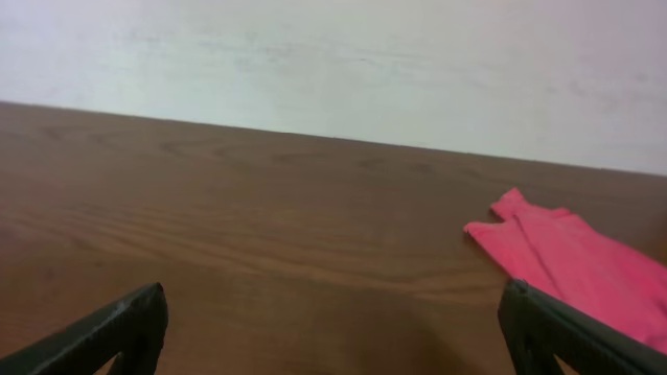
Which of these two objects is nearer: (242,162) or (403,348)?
(403,348)

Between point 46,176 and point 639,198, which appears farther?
point 639,198

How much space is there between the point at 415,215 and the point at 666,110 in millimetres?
450

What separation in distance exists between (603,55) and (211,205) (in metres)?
0.59

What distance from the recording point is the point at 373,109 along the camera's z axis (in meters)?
0.57

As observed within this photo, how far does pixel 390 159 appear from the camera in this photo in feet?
1.83

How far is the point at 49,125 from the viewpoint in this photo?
571 mm

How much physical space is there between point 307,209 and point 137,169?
254 millimetres

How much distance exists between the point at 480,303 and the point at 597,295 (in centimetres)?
11.7

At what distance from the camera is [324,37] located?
52.8 centimetres

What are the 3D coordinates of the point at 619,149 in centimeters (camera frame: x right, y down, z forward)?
(47.4, -6.2, 56.1)

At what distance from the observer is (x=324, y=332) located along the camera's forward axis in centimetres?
27.9

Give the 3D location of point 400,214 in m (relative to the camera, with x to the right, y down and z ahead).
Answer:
(0.085, 0.034, 0.430)

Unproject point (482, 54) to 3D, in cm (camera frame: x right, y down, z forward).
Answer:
(22.6, -20.2, 51.2)

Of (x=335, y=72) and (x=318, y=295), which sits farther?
(x=335, y=72)

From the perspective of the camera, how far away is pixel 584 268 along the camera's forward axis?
1.152 feet

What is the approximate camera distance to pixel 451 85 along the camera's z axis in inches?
21.23

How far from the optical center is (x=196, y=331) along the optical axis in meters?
0.27

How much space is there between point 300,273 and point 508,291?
25.8 centimetres

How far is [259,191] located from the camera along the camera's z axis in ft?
1.47

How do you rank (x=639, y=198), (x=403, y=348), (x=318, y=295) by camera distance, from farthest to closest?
(x=639, y=198) → (x=318, y=295) → (x=403, y=348)

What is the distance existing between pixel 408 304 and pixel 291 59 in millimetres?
421

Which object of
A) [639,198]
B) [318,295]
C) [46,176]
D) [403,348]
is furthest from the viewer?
[639,198]
